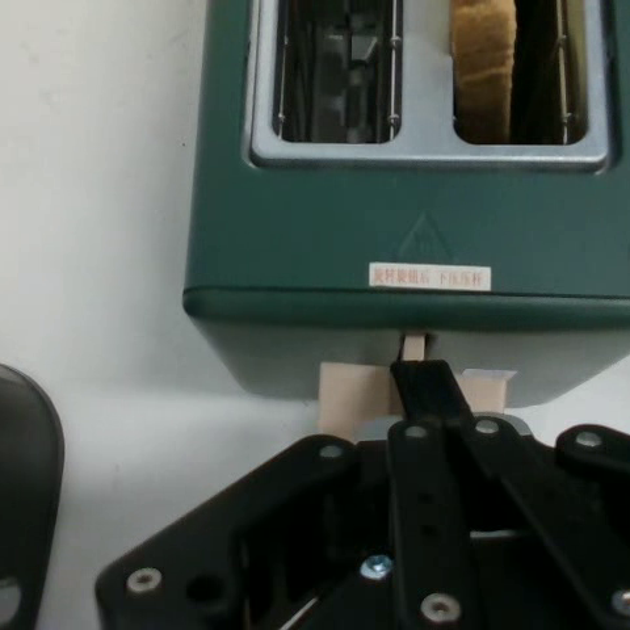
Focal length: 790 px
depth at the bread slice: 20.8 centimetres
